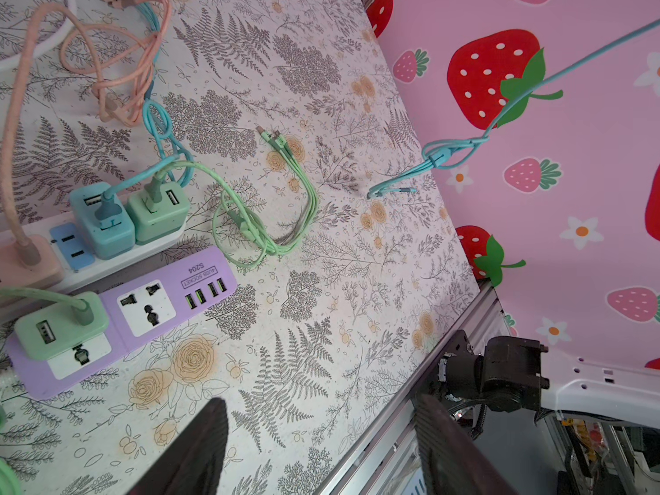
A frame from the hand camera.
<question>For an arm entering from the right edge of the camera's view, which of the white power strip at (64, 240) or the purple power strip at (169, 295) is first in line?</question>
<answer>The purple power strip.</answer>
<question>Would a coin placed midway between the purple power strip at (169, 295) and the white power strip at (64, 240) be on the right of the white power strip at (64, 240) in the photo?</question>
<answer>Yes.</answer>
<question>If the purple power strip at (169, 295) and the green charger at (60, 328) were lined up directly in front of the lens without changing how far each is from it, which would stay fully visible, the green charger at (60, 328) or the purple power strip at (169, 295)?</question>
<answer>The green charger.</answer>
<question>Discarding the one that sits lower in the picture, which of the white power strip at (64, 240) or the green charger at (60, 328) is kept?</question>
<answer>The white power strip.</answer>
